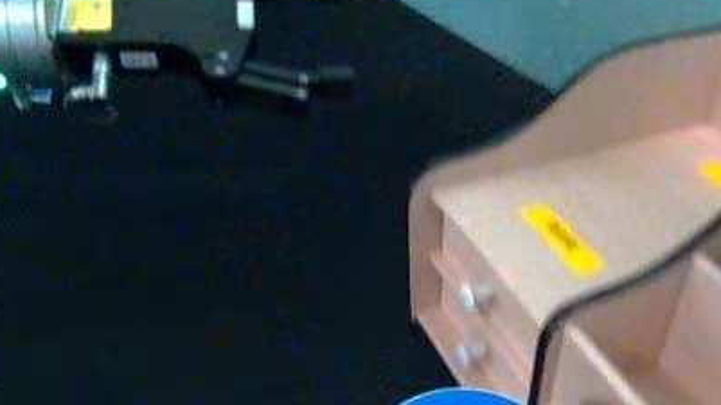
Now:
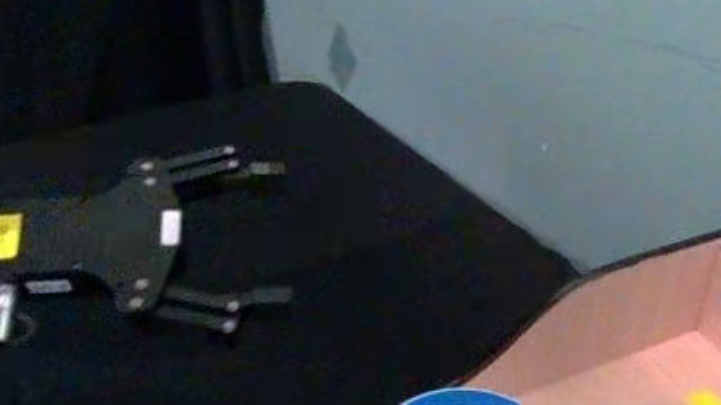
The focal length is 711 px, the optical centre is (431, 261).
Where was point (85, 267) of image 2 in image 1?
[173, 40]
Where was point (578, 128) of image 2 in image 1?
out of view
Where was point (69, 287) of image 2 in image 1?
[155, 62]
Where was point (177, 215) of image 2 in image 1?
[250, 4]
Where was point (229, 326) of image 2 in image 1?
[301, 95]
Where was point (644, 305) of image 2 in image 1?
[665, 89]
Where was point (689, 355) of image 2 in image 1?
[701, 141]
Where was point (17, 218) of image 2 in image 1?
out of view
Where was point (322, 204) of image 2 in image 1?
[352, 61]
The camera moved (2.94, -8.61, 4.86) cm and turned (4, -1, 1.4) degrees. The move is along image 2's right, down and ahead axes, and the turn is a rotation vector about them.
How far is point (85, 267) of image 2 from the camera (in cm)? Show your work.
Match in image 1: (173, 40)
Lens distortion: small
Without the rotation = (173, 40) rotated by (-4, 1, -1.4) degrees = (187, 101)
Shift in y = 101 - 267 = -166 px
Pixels from centre = 101 - 261 = -160 px
Depth = (focal length * move down - pixels from centre * move ahead) / shift = (711 * (-8.61) - (-160) * 4.86) / (-166) = (-6121.71 - (-777.6)) / (-166) = -5344.11 / (-166) = 32.2 cm
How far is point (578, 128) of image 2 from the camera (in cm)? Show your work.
Match in image 1: out of view, so can't triangulate
Estimated depth ≈ 48.7 cm
